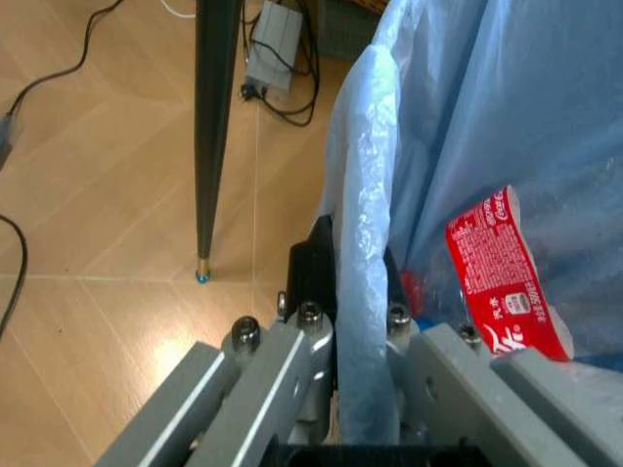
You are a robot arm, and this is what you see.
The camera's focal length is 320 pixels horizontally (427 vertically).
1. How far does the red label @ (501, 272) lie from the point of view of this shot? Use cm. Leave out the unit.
17.9
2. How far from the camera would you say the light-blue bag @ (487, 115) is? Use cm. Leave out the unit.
15.9
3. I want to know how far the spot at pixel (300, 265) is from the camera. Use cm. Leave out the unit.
11.1
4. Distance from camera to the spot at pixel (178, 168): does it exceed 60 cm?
Yes
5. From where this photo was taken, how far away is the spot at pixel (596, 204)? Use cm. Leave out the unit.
15.9
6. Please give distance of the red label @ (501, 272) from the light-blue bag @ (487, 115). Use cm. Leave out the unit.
6.7
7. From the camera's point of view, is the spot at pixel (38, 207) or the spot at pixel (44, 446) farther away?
spot at pixel (38, 207)
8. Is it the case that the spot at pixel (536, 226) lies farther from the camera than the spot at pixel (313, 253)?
Yes
